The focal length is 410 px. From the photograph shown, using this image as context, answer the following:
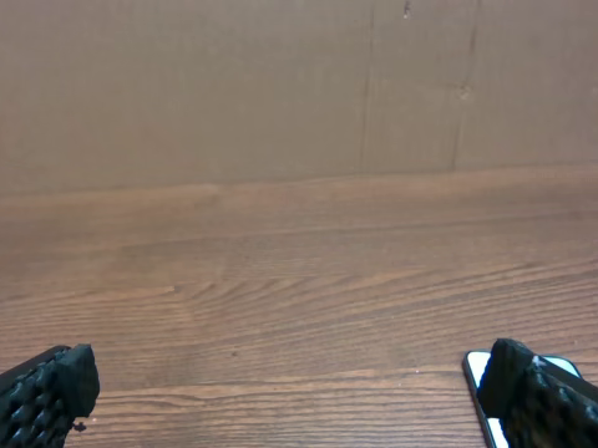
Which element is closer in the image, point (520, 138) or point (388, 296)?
point (388, 296)

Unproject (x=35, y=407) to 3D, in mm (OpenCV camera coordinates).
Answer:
(-53, 37, 77)

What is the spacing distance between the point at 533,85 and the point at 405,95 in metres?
0.190

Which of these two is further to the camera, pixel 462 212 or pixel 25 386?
pixel 462 212

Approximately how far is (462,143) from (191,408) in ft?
1.789

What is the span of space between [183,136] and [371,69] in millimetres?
281

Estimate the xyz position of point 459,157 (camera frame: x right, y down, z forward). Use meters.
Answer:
(0.248, -0.104, 0.644)

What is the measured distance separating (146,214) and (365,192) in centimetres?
29.9

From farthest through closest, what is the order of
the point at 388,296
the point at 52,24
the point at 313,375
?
the point at 52,24 > the point at 388,296 > the point at 313,375

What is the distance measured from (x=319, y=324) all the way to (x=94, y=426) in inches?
7.27

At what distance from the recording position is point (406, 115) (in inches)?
23.72

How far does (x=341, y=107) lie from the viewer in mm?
585

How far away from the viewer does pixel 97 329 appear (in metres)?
0.341

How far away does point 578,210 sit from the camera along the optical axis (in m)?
0.519

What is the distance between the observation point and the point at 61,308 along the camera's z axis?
0.364 m

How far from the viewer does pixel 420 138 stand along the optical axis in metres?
0.622

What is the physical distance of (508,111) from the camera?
61.9cm

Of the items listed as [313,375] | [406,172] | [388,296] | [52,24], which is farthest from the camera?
[406,172]

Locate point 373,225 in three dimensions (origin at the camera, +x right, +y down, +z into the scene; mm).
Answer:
(87, 2, 490)

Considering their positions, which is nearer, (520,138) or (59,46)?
(59,46)

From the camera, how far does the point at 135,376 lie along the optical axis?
0.983ft

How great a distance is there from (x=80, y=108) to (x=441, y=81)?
0.507 m

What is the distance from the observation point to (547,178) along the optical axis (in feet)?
1.978
